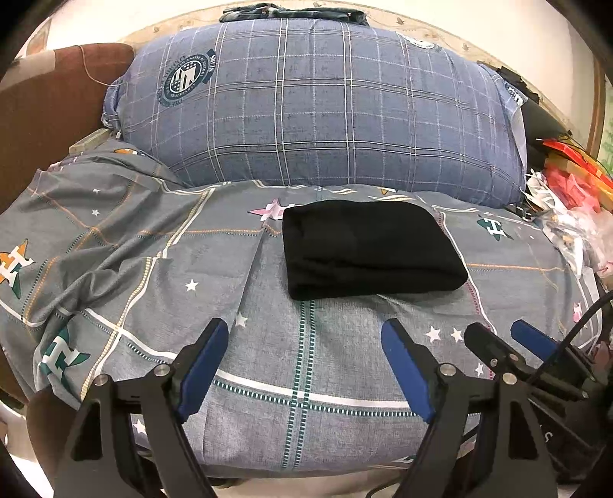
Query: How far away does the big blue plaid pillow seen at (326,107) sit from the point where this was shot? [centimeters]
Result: 44 cm
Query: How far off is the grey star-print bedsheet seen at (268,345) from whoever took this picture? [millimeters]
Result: 211 mm
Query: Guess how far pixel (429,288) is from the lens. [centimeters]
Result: 24 cm
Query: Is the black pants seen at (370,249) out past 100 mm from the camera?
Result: yep
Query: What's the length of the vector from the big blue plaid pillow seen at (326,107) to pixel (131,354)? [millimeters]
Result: 550 mm
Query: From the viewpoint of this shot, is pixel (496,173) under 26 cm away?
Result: nope
